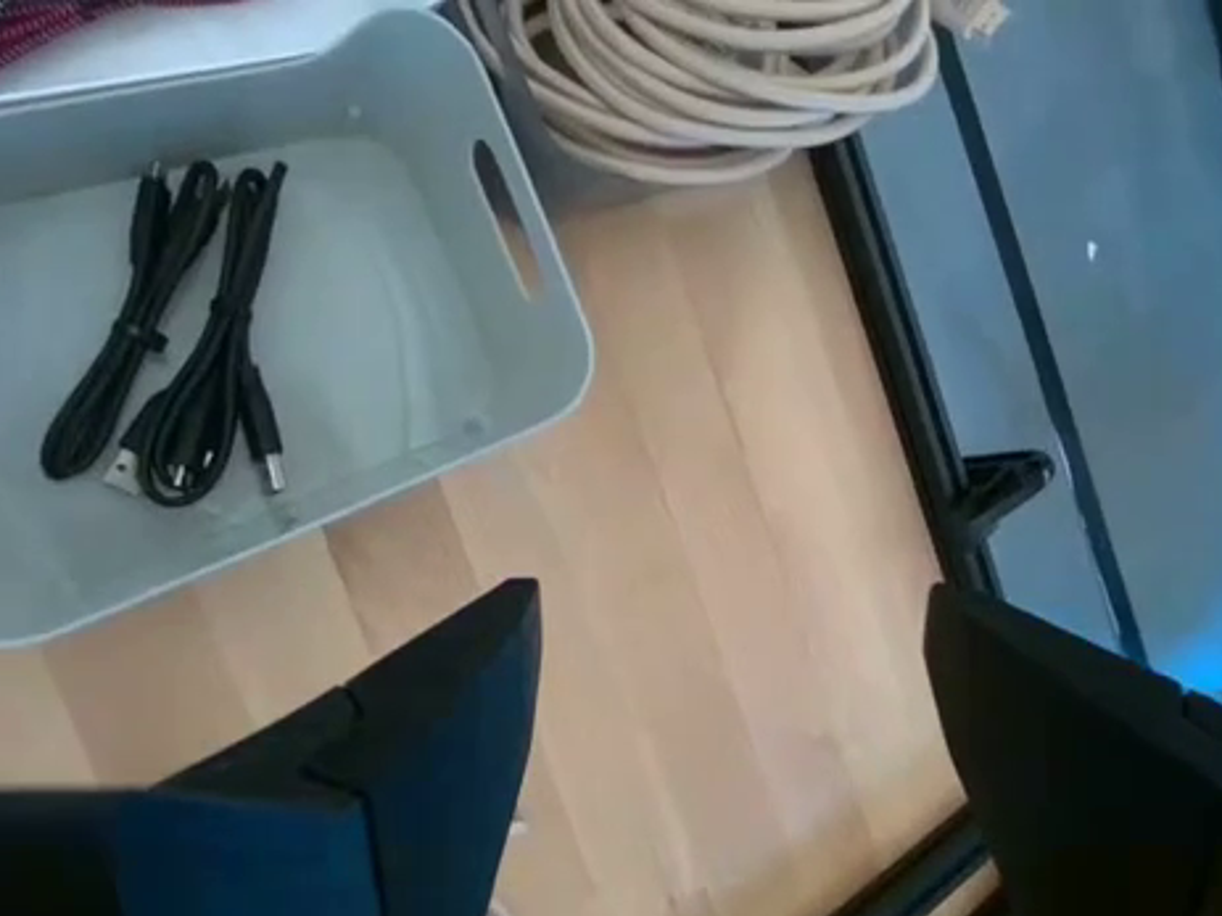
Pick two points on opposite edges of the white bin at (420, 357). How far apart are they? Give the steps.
Real size ≈ 15.3 cm
Opposite edges: (153, 82), (231, 561)
Size in pixels = √((231 - 153)² + (561 - 82)²) = 485 px
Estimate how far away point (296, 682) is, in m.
0.311
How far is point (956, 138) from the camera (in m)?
1.800
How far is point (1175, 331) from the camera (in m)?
2.147
